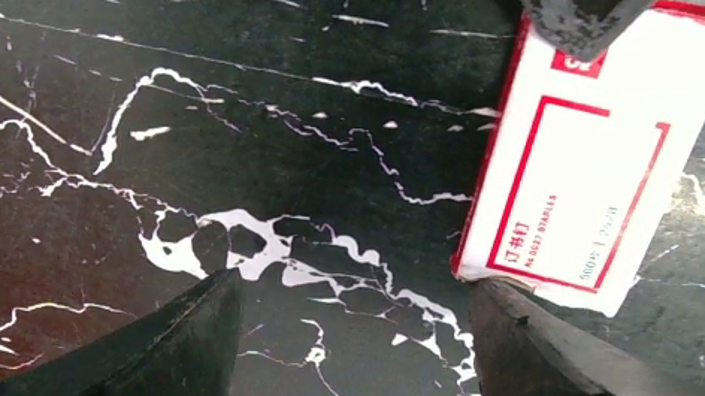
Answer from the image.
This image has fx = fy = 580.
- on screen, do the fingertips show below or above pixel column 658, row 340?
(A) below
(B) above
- (B) above
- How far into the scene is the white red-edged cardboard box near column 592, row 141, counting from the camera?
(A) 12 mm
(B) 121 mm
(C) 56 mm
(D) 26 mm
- (B) 121 mm
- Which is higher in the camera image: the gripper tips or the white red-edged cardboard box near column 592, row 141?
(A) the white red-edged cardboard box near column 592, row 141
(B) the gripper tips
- (A) the white red-edged cardboard box near column 592, row 141
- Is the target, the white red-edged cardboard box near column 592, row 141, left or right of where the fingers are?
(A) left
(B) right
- (B) right
